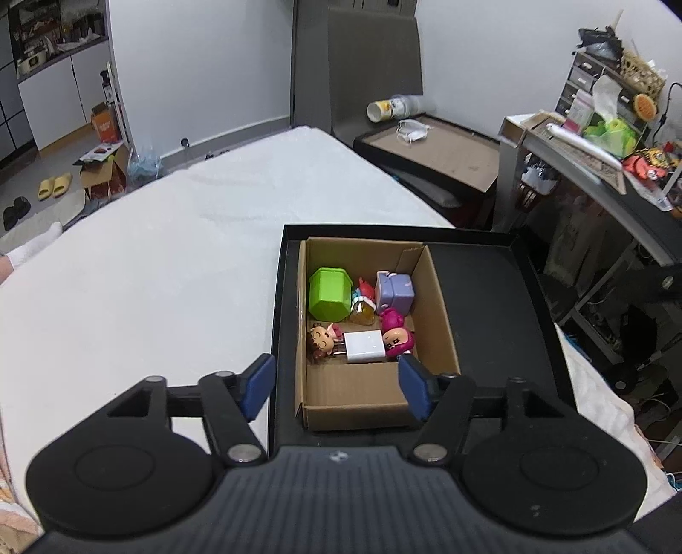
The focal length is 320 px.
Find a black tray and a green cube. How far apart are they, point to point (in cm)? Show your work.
Black tray: at (503, 327), depth ≈ 43.9 cm
Green cube: at (330, 283), depth ≈ 39.1 cm
Gap in the image plane ≈ 27.2 cm
Depth gap = 43.9 − 39.1 = 4.8 cm
Total distance = √(gap in the image plane² + depth gap²) = √(27.2² + 4.8²) = 27.6 cm
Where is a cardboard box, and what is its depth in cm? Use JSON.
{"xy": [102, 180], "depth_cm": 114.6}
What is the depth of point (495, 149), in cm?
86.2
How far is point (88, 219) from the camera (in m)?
0.523
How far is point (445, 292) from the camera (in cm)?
47.0
